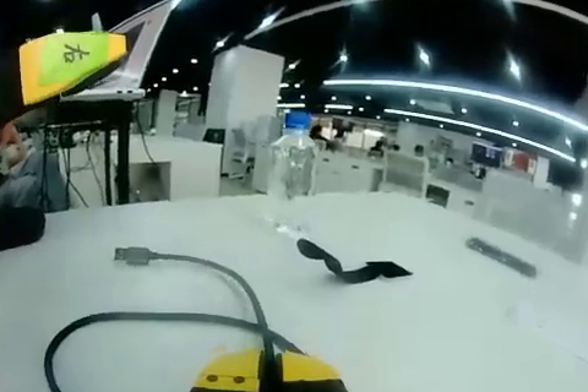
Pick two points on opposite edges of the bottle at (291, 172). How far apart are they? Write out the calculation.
Actual size ~ 5.3 cm
Edges: (269, 171), (313, 174)
Size in pixels = sqrt((313 - 269)**2 + (174 - 171)**2) = 44 px
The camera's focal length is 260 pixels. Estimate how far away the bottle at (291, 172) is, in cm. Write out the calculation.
Depth = focal length * actual size / size in pixels = 260 * 5.3 / 44 = 31.3 cm
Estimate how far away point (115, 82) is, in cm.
42.5
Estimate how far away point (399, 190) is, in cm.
211.5
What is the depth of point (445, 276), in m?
0.251
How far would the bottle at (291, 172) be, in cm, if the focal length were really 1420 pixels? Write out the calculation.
Depth = focal length * actual size / size in pixels = 1420 * 5.3 / 44 = 171.0 cm
